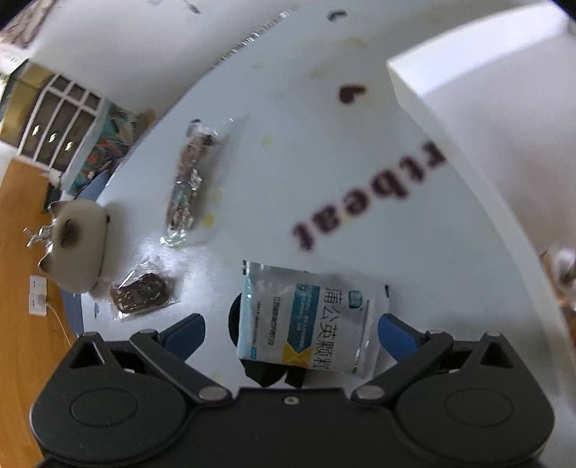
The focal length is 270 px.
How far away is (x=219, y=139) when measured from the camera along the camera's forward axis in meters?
0.292

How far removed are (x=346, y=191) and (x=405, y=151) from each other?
0.058 meters

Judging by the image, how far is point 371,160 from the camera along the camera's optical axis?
19.7cm

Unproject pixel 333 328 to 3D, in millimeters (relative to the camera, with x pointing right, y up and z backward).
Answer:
(25, -49, -162)

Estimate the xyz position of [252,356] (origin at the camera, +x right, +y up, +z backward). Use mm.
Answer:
(-28, -71, -169)

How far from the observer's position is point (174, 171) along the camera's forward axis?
0.325 meters

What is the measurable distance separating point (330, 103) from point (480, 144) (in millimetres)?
142

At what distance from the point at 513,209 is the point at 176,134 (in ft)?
1.366

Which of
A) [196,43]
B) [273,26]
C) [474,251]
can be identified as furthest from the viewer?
[196,43]

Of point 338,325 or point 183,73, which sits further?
point 183,73

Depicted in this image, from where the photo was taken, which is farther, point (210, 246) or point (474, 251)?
point (210, 246)

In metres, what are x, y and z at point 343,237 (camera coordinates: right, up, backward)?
(0.037, 0.010, -0.195)

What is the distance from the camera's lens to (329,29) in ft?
0.832

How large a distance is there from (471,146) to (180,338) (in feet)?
0.721

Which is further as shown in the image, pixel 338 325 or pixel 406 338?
pixel 338 325

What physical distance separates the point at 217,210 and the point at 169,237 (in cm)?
8.1

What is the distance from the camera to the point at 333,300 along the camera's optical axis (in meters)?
0.165

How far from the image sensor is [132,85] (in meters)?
0.872

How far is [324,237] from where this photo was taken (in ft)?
0.667

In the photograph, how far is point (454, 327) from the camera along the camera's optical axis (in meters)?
0.145

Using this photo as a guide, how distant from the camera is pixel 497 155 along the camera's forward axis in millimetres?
144

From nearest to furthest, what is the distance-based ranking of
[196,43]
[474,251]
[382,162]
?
[474,251], [382,162], [196,43]

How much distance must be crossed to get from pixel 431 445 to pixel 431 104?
0.741 ft
